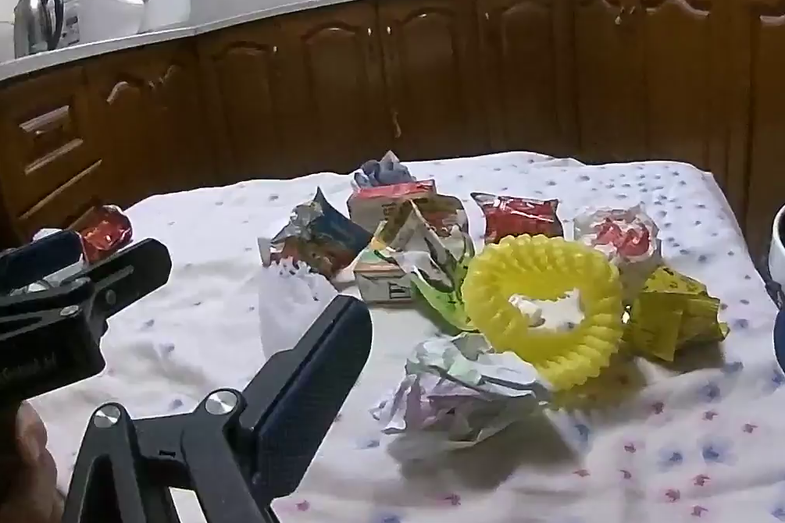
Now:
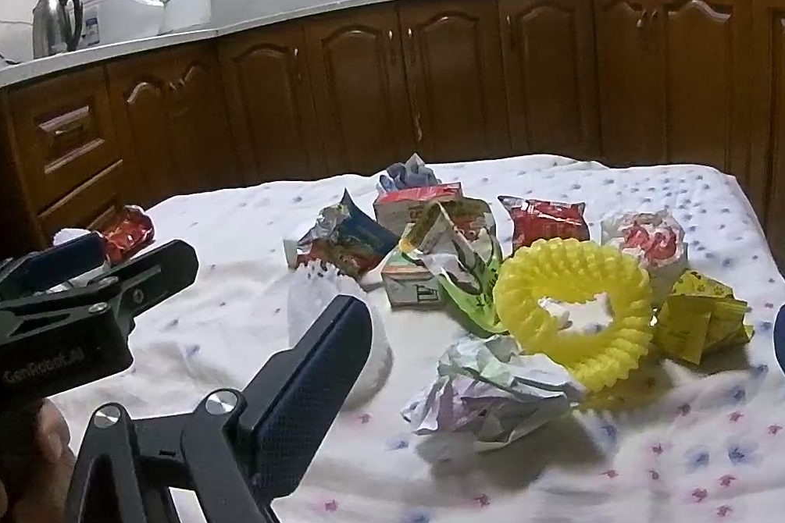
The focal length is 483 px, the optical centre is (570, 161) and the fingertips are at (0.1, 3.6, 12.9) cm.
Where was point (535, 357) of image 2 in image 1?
[503, 355]
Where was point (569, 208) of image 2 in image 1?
[542, 204]
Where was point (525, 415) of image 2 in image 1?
[493, 414]
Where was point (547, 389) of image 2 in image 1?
[514, 387]
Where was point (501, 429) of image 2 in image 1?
[469, 428]
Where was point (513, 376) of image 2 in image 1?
[480, 374]
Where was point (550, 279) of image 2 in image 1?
[518, 275]
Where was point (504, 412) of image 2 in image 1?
[472, 410]
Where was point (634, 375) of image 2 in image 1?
[606, 373]
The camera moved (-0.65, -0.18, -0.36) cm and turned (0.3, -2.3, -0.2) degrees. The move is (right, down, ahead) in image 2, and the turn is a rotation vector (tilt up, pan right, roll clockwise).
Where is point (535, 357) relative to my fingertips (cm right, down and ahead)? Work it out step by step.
Match in image 1: (503, 355)
Lens distortion: too large to triangulate
Depth by eye ≈ 22.1 cm
Right of the camera ≈ -1.7 cm
Down from the camera ≈ 9.6 cm
From the fingertips = (right, down, depth) - fingertips = (-1.7, 9.6, 22.1) - (0.1, 3.6, 12.9) = (-1.8, 6.0, 9.2) cm
If I closed now, would that point be between the fingertips? no
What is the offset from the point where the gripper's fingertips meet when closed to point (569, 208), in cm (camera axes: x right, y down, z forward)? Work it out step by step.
Match in image 1: (542, 204)
Lens distortion: small
With the camera's turn undone = (542, 204) rotated by (-0.3, 2.3, 0.2) degrees = (561, 206)
Disparity in x = 561 - 569 = -8 px, too small to triangulate
Depth by eye ≈ 37.3 cm
Right of the camera = (x - centre x) · depth / focal length = (569 - 570) · 37.3 / 483 = -0.1 cm
Down from the camera = (y - centre y) · depth / focal length = (208 - 161) · 37.3 / 483 = 3.6 cm
From the fingertips = (right, down, depth) - fingertips = (-0.1, 3.6, 37.3) - (0.1, 3.6, 12.9) = (-0.2, 0.0, 24.4) cm
If I closed now, would that point be between the fingertips? no
